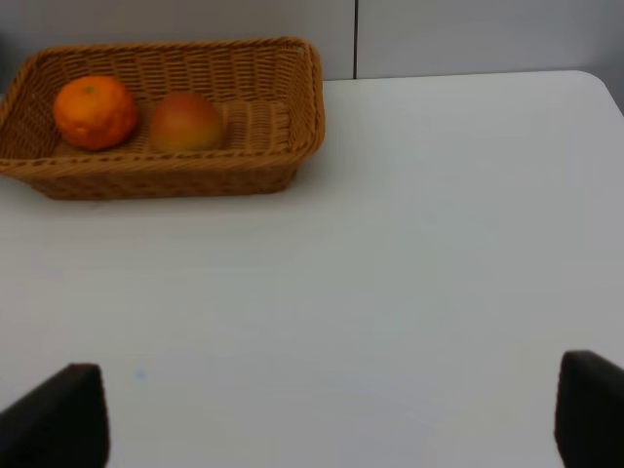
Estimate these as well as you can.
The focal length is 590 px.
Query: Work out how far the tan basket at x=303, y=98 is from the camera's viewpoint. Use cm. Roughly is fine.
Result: ~55cm.
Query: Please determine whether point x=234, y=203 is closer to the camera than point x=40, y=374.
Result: Nope.
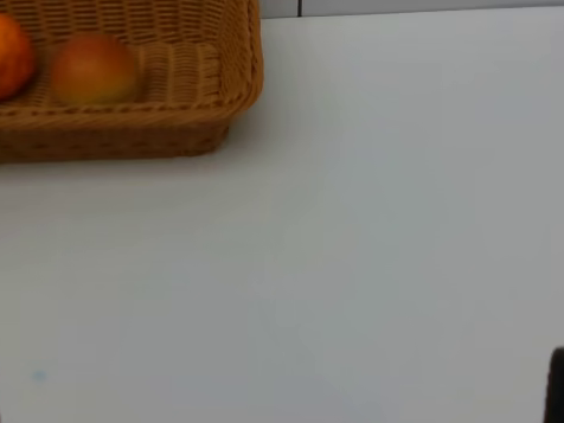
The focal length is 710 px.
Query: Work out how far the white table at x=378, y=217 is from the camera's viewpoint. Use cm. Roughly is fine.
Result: ~48cm.
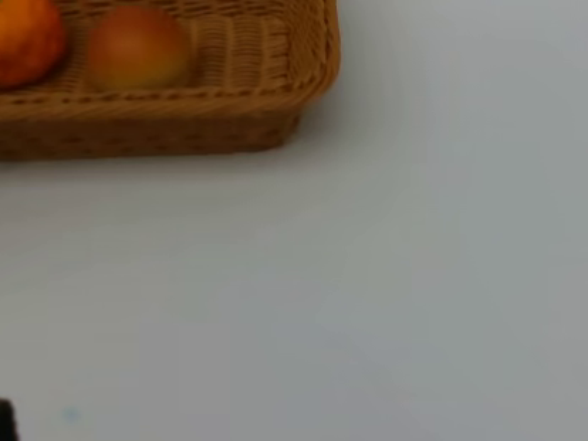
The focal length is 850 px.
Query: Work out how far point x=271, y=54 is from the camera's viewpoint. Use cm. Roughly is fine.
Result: ~57cm.
